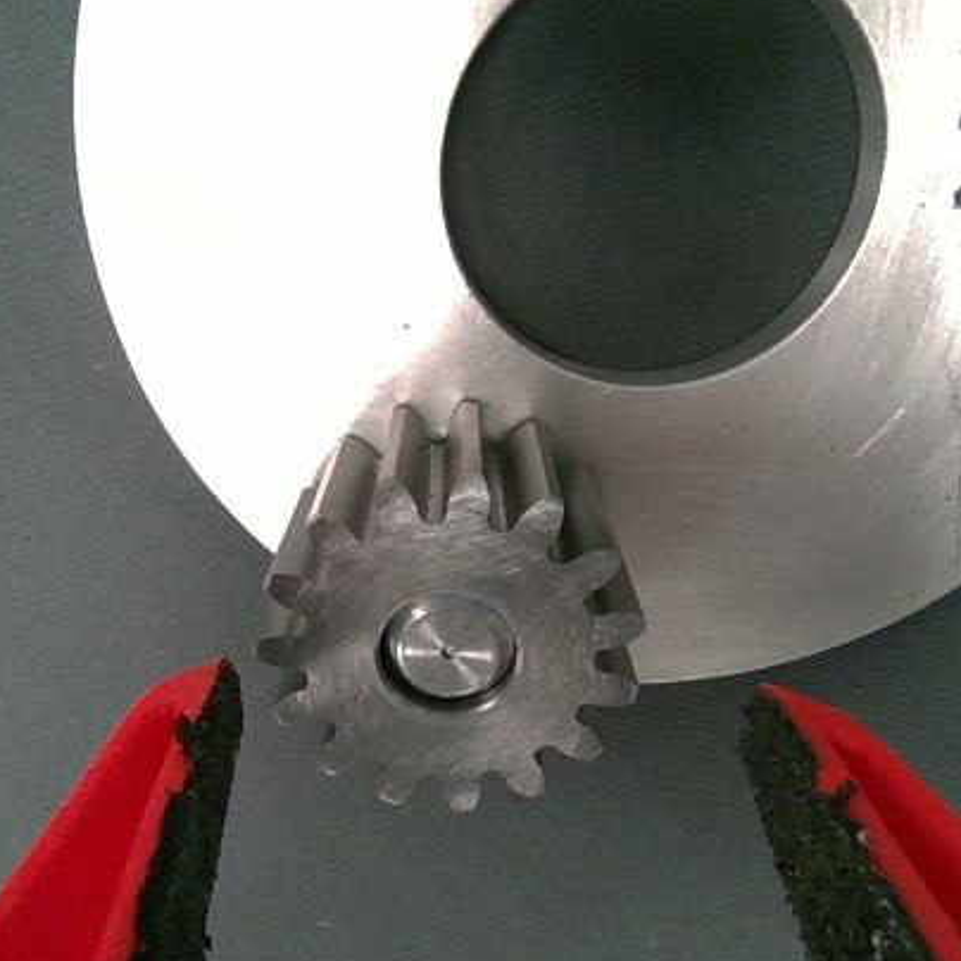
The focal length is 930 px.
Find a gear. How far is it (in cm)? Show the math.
Location: (448, 583)
Opposite edges: (380, 453), (503, 776)
Size in the image = sqrt((503 - 380)^2 + (776 - 453)^2) = 346 px
Actual size ≈ 3.9 cm
Distance = focal length * actual size / size in the image = 930 * 3.9 / 346 = 10.5 cm
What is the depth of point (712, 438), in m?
0.12
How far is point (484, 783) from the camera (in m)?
0.15
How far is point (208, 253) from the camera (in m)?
0.11
